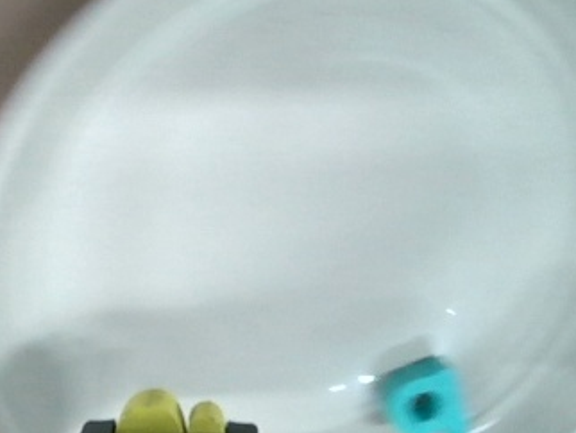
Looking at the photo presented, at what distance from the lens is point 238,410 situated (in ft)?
0.70

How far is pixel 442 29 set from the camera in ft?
0.58

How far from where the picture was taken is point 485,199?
8.12 inches

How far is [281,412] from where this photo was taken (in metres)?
0.22

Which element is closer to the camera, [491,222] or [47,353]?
[47,353]

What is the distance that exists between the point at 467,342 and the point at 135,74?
0.14 m

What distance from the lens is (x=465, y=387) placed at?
0.765ft

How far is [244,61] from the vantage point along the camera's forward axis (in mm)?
167

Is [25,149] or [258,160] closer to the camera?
[25,149]

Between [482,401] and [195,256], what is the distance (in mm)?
112

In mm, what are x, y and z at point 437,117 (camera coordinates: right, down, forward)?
(40, -27, 191)

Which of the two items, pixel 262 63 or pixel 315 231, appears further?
pixel 315 231

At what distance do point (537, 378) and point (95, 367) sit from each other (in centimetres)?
14.1

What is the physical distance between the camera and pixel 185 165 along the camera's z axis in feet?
0.58

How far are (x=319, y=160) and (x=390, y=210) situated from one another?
0.03 metres

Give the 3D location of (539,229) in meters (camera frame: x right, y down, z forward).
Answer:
(0.075, 0.004, 0.215)

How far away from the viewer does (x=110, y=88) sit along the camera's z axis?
0.508ft

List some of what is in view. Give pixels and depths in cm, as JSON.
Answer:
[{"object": "beige plate", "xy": [358, 68], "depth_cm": 17.8}]
